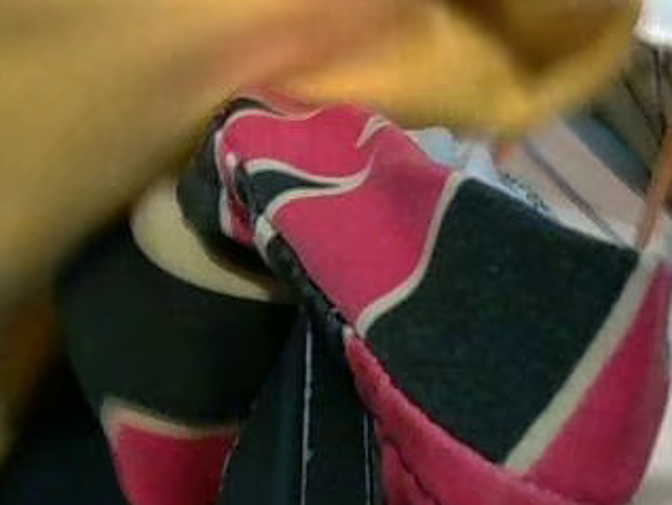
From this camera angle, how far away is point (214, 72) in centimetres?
9.3

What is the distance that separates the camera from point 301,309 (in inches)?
3.08

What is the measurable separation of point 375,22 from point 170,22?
26 mm

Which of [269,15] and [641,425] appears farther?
[269,15]

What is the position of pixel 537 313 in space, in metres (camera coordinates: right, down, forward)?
(0.015, 0.005, 0.066)

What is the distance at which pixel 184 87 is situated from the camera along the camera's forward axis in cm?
9.2

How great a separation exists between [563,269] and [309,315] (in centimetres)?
2.1

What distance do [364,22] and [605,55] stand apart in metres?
0.034

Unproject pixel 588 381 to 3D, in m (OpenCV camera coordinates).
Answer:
(0.018, 0.009, 0.063)

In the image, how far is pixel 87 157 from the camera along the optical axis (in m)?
0.090

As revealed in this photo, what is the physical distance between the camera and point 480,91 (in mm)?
109

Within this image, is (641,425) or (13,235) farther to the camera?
(13,235)

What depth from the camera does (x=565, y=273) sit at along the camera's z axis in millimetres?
66

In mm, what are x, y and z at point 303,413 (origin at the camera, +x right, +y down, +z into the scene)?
(-3, 13, 70)

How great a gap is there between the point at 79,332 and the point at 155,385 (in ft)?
0.036

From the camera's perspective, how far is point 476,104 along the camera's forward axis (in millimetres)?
109

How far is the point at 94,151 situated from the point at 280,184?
0.024m

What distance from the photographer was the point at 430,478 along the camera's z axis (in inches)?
2.46

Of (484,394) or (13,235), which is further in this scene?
(13,235)

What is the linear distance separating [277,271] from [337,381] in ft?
0.039

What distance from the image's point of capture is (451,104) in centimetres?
10.7
